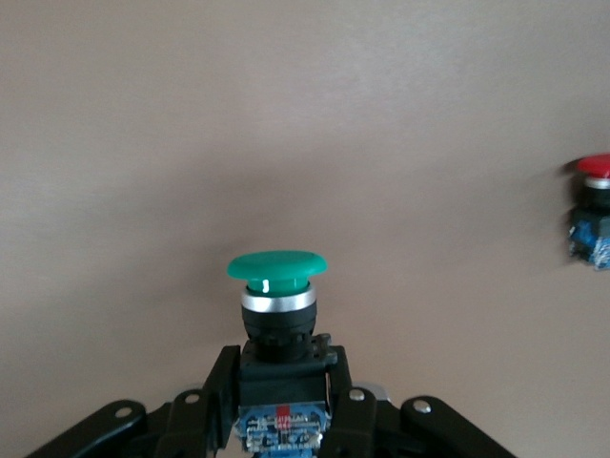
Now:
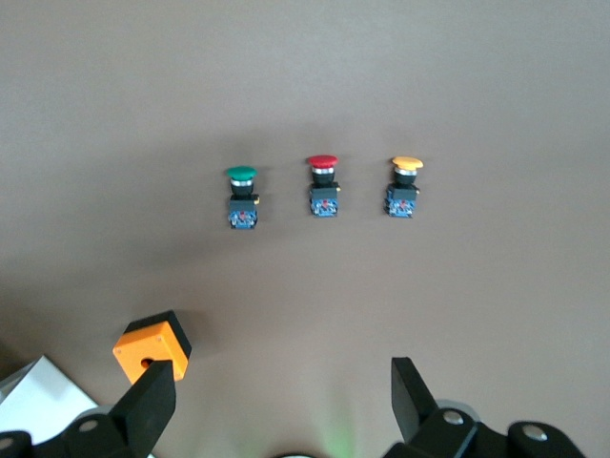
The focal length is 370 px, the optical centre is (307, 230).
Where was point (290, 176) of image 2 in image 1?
[530, 202]
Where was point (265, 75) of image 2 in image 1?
[489, 24]
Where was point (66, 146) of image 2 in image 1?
[152, 202]
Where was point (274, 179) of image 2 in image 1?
[502, 211]
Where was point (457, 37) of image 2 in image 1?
out of view
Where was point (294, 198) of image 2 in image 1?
[536, 239]
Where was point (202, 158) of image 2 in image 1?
[378, 191]
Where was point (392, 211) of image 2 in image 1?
out of view
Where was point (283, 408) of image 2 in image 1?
out of view
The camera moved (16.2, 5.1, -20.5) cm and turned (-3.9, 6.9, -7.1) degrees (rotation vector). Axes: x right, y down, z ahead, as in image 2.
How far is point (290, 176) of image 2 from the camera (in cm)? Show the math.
Match in image 1: (530, 202)
Lens distortion: small
With the camera's turn undone = (530, 202) rotated by (3.9, -6.9, 7.1) degrees = (477, 203)
Parallax in x = 477 - 290 = 187 px
Pixels from centre = 477 - 307 = 170 px
Depth = (focal length * move right - pixels from centre * move ahead) / parallax = (370 * 16.2 - 170 * (-20.5)) / 187 = (5994 - (-3485)) / 187 = 9479 / 187 = 50.7 cm
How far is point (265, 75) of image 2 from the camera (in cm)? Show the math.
Match in image 1: (489, 24)
Lens distortion: small
With the camera's turn undone = (489, 24) rotated by (3.9, -6.9, 7.1) degrees = (467, 24)
Parallax in x = 467 - 265 = 202 px
Pixels from centre = 467 - 307 = 160 px
Depth = (focal length * move right - pixels from centre * move ahead) / parallax = (370 * 16.2 - 160 * (-20.5)) / 202 = (5994 - (-3280)) / 202 = 9274 / 202 = 45.9 cm
